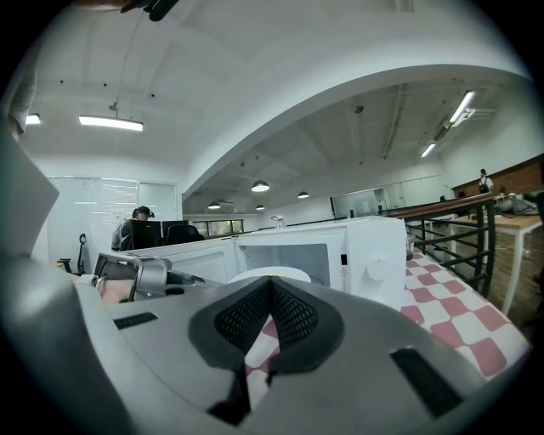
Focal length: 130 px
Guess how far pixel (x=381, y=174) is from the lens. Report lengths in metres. About 4.01 m
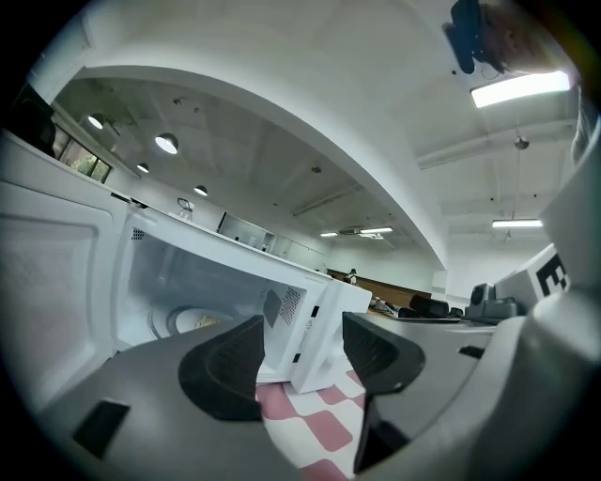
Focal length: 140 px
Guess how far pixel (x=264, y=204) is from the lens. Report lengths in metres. About 5.44 m
